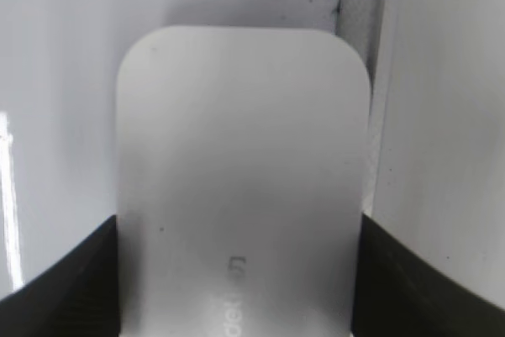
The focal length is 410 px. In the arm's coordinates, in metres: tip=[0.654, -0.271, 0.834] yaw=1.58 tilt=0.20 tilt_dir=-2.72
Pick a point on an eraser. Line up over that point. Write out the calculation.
Eraser: at (241, 177)
Spot straight below the gripper: (234, 240)
Error right in the picture: about 0.002 m
Error up in the picture: about 0.024 m
Picture right, in the arm's axes = (cos(yaw), sin(yaw)) = (cos(1.58), sin(1.58)) = (-0.009, 1.000)
Picture up, in the arm's axes = (-sin(yaw), cos(yaw)) = (-1.000, -0.009)
Move = error right * picture right + error up * picture up = 0.002 * (-0.009, 1.000) + 0.024 * (-1.000, -0.009) = (-0.024, 0.002) m
Goal = tip + move = (0.654, -0.271) + (-0.024, 0.002) = (0.630, -0.269) m
Length of the move = sqrt((-0.024)^2 + 0.002^2) = 0.024 m
Lined up already (within 0.02 m)? 0.024 >= 0.02, so no
